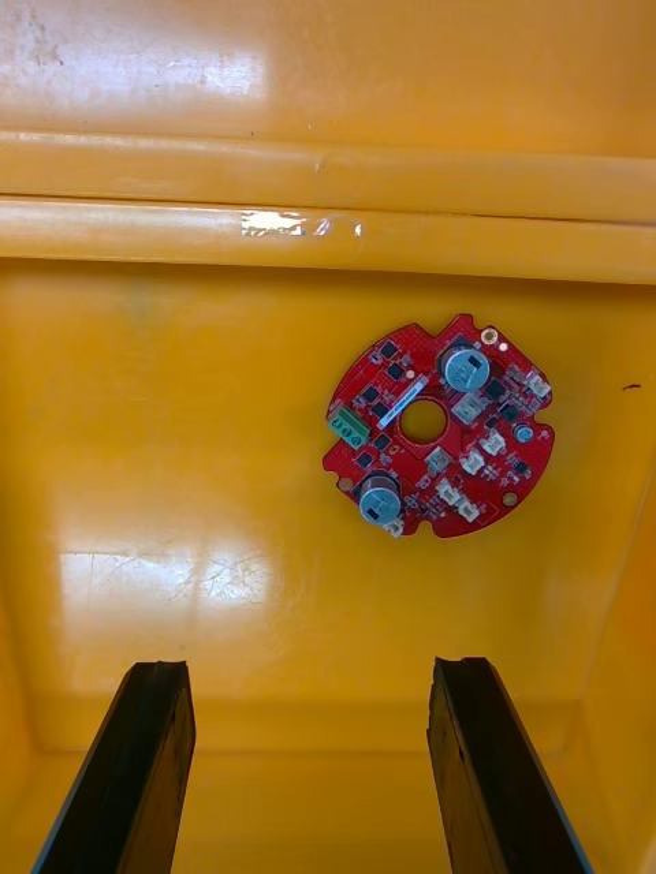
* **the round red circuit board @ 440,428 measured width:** 9 centimetres
